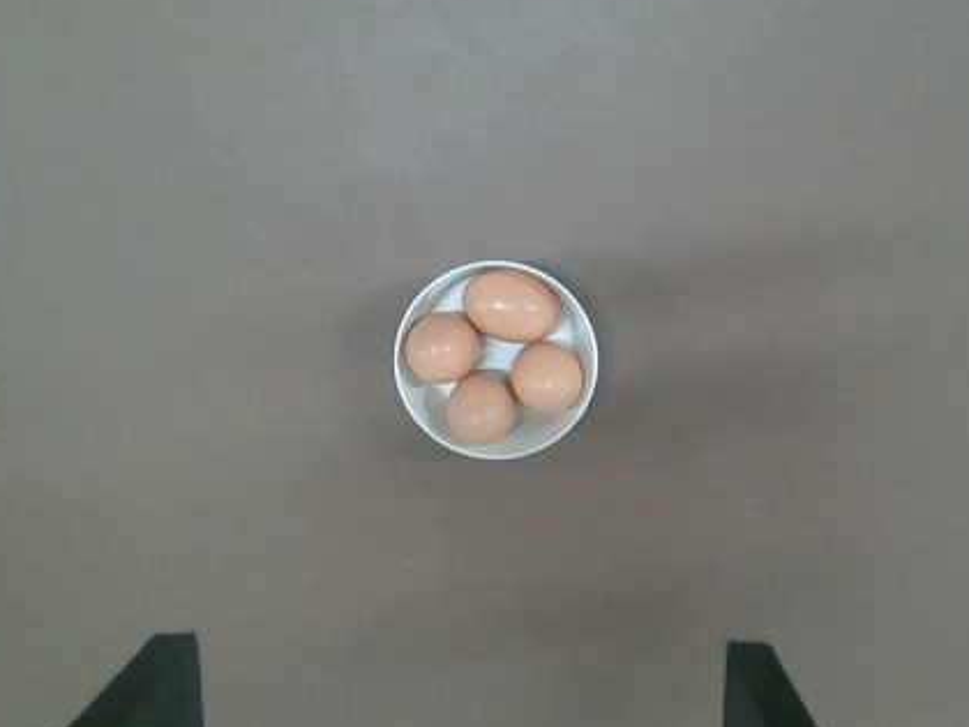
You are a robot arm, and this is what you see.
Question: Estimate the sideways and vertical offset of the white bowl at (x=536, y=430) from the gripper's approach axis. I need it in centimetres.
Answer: 1.9 centimetres right, 4.1 centimetres down.

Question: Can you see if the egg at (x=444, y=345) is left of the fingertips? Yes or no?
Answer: Yes.

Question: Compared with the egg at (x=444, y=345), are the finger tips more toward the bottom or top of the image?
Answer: Bottom.

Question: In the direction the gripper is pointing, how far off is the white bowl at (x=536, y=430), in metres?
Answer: ~0.375 metres.

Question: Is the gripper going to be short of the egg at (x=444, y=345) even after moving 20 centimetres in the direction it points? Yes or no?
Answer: Yes.

